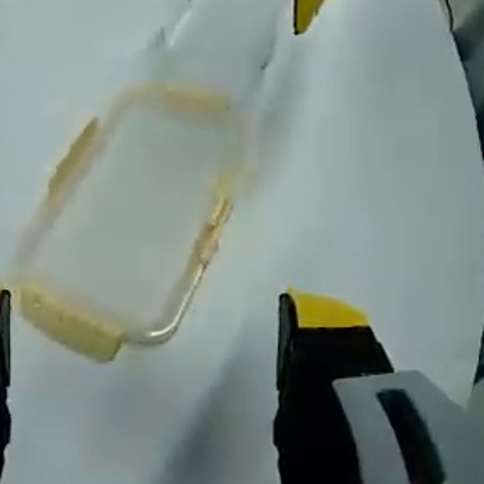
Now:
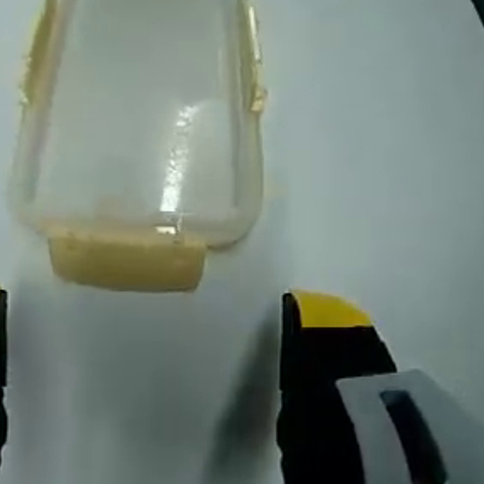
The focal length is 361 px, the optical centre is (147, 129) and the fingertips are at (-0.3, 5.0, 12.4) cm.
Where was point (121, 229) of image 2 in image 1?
[73, 302]
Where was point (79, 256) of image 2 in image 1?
[39, 309]
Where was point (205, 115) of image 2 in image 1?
[169, 253]
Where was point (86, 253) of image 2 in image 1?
[44, 308]
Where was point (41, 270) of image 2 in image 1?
[15, 308]
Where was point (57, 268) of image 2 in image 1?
[22, 311]
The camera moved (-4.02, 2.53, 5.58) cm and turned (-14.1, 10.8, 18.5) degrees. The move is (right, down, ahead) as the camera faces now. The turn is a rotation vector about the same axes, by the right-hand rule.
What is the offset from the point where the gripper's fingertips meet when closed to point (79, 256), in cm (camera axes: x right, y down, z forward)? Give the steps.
Match in image 1: (39, 309)
Lens distortion: large, but it mostly cancels out here
With the camera's turn undone = (39, 309) rotated by (14.1, -10.8, -18.5) degrees = (24, 250)
Parallax in x = 24 − 79 = -55 px
Pixels from centre = 24 − 147 = -123 px
Depth = (focal length × move right − pixels from centre × move ahead) / parallax = (361 × (-4.02) − (-123) × 5.58) / (-55) = (-1451.22 − (-686.34)) / (-55) = -764.88 / (-55) = 13.9 cm
Right of the camera ≈ -2.8 cm
Down from the camera ≈ 5.2 cm
Offset = (right, down, depth) − fingertips = (-2.8, 5.2, 13.9) − (-0.3, 5.0, 12.4) = (-2.5, 0.2, 1.5) cm
If I closed now, would that point be between the fingertips? maybe
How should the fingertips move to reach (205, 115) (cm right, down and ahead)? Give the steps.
Match in image 1: (169, 253)
Lens distortion: small
With the camera's turn undone = (169, 253) rotated by (14.1, -10.8, -18.5) degrees = (125, 159)
Parallax in x = 125 − 205 = -80 px
Pixels from centre = 125 − 147 = -22 px
Depth = (focal length × move right − pixels from centre × move ahead) / parallax = (361 × (-4.02) − (-22) × 5.58) / (-80) = (-1451.22 − (-122.76)) / (-80) = -1328.46 / (-80) = 16.6 cm
Right of the camera = (x − centre x) × depth / focal length = (205 − 147) × 16.6 / 361 = 2.7 cm
Down from the camera = (y − centre y) × depth / focal length = (115 − 129) × 16.6 / 361 = -0.6 cm
Offset = (right, down, depth) − fingertips = (2.7, -0.6, 16.6) − (-0.3, 5.0, 12.4) = (3.0, -5.6, 4.2) cm
If I closed now, would that point be between the fingertips? no
